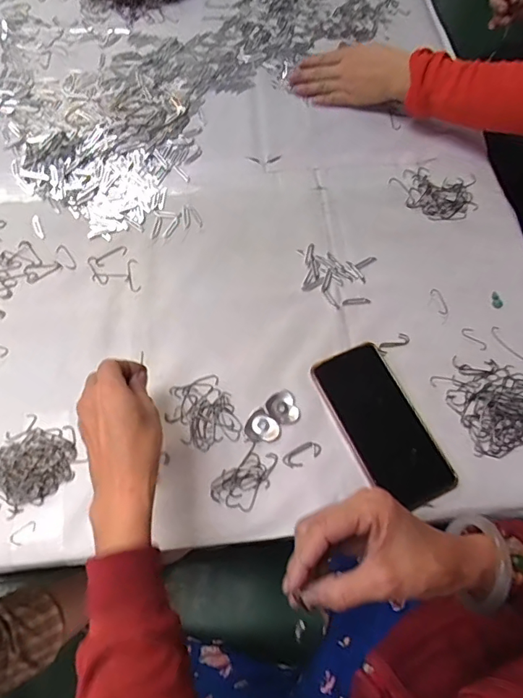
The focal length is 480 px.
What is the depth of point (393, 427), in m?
0.49
